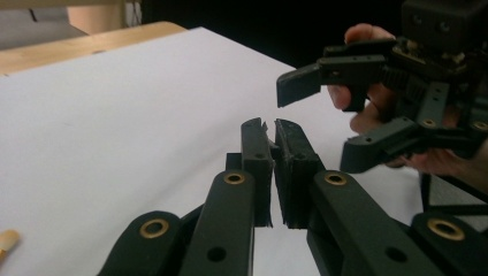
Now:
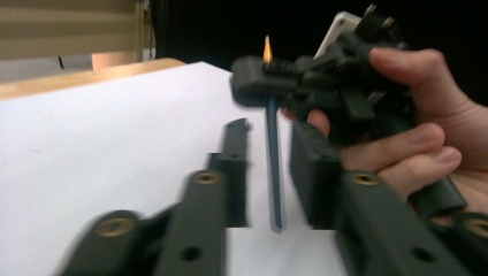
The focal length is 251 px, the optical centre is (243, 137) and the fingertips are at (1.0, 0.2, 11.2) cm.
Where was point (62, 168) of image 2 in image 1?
[97, 141]
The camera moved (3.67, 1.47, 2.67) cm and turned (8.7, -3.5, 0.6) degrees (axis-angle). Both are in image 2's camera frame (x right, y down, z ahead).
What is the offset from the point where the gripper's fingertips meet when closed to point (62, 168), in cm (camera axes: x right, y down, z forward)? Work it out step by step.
Same point in image 1: (97, 141)
Lens distortion: small
Corrected for the turn = (97, 141) rotated by (-8.7, 3.5, -0.6) degrees = (115, 180)
Parallax in x = 115 - 62 = 53 px
Pixels from centre = 115 - 243 = -128 px
Depth = (focal length * move right - pixels from centre * move ahead) / parallax = (251 * 3.67 - (-128) * 2.67) / 53 = (921.17 - (-341.76)) / 53 = 1262.93 / 53 = 23.8 cm
Right of the camera ≈ -17.4 cm
Down from the camera ≈ 2.9 cm
Offset = (right, down, depth) - fingertips = (-17.4, 2.9, 23.8) - (1.0, 0.2, 11.2) = (-18.4, 2.7, 12.6) cm
Between the fingers? no
